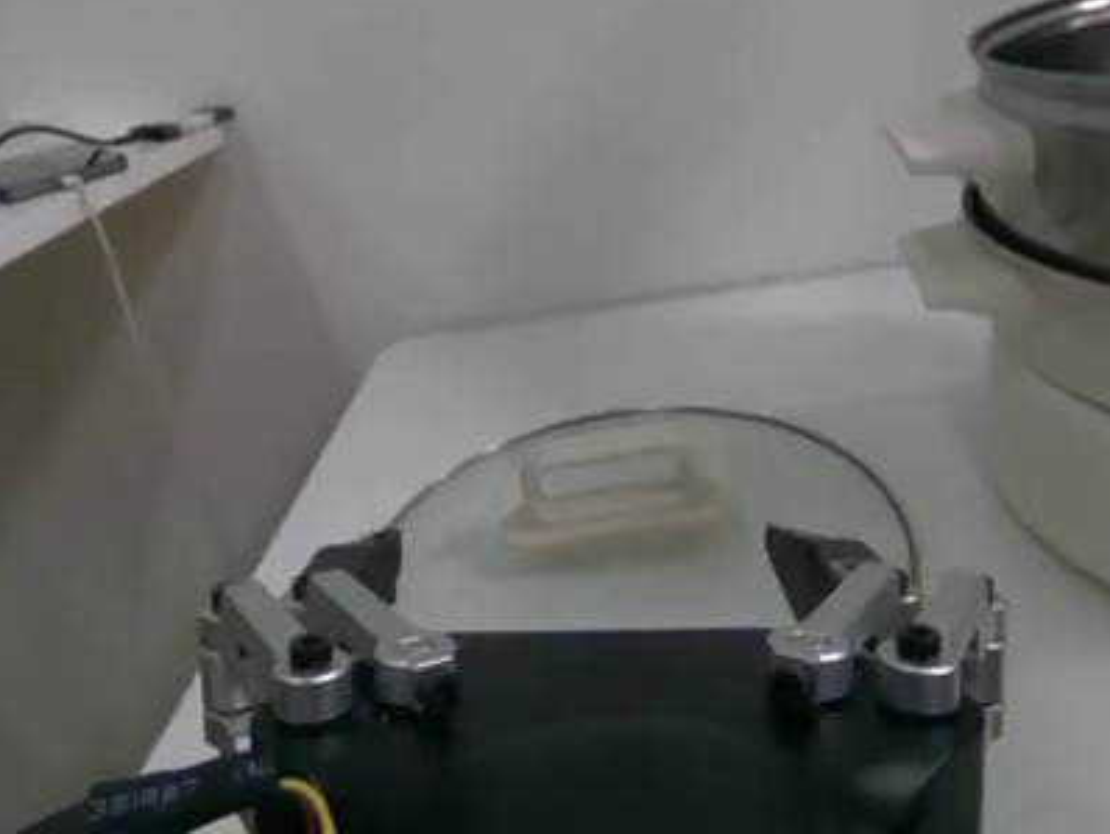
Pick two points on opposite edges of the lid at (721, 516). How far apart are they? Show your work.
True size ≈ 27.6 cm
Edges: (397, 522), (902, 514)
Size in pixels = √((902 - 397)² + (522 - 514)²) = 505 px
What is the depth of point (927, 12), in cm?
66.7
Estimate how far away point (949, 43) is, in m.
0.674
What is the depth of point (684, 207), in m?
0.743
